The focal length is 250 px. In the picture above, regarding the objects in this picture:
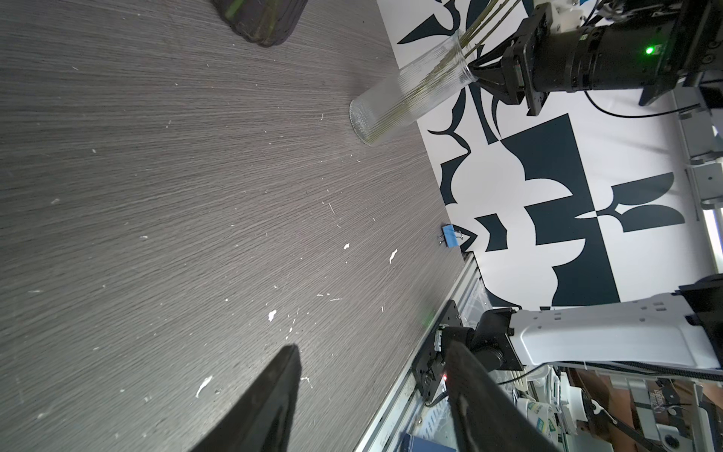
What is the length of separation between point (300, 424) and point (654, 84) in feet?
1.56

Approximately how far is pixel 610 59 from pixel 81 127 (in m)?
0.47

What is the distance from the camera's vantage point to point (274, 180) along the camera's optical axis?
1.011 feet

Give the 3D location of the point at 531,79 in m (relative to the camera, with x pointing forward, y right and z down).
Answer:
(0.299, 0.190, -0.151)

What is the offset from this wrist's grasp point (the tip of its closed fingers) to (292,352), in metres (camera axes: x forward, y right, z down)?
(-0.005, -0.027, -0.006)

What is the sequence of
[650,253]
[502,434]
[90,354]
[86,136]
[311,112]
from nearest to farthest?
[502,434], [90,354], [86,136], [311,112], [650,253]

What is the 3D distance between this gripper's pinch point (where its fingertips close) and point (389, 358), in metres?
0.34

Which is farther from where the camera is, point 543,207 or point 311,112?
point 543,207

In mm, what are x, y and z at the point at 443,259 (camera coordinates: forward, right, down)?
(596, 171, 95)

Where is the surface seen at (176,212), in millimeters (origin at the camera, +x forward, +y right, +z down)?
(227, -175, -3)

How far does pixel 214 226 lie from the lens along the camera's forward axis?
9.76 inches

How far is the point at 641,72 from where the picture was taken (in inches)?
9.27

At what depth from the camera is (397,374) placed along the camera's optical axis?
0.40 meters

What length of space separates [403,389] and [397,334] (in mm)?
77

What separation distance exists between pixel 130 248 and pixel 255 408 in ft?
0.70

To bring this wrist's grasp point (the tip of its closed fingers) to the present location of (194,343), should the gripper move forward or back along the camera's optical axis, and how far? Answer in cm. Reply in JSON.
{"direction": "forward", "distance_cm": 12.3}

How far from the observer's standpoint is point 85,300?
0.581 ft

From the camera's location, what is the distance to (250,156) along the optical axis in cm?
29.2

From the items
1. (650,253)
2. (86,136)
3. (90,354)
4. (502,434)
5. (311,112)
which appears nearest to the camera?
(502,434)

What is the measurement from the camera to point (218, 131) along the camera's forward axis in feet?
0.89

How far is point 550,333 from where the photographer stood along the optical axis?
1.165ft

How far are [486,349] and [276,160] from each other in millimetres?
411

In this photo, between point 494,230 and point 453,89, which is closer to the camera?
point 453,89

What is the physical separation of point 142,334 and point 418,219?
458 mm

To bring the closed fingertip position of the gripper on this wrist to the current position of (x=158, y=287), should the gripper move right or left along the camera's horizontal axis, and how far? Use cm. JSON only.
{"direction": "left", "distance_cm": 17.4}

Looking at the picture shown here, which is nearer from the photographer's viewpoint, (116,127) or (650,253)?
(116,127)

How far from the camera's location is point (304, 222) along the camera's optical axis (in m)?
0.33
